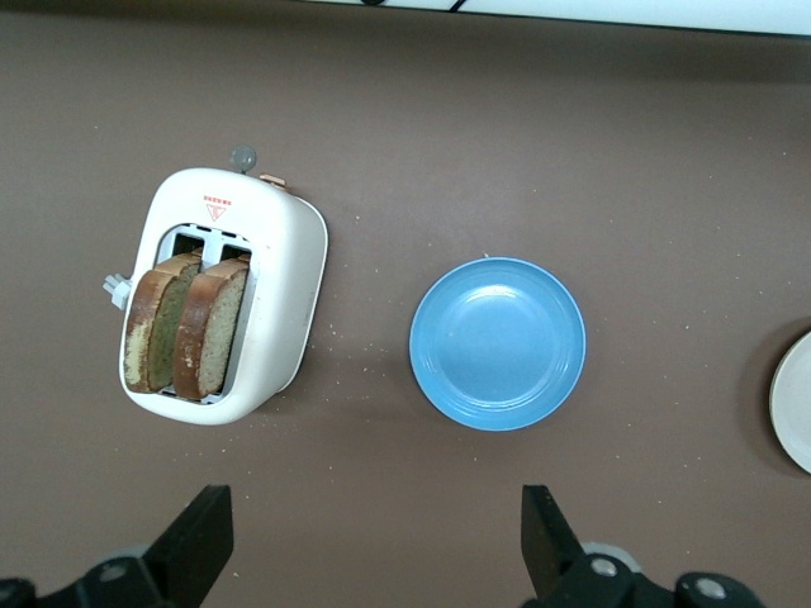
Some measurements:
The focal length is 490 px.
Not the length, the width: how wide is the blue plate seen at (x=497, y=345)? 198 millimetres
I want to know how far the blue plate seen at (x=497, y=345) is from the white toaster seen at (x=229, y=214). 323 millimetres
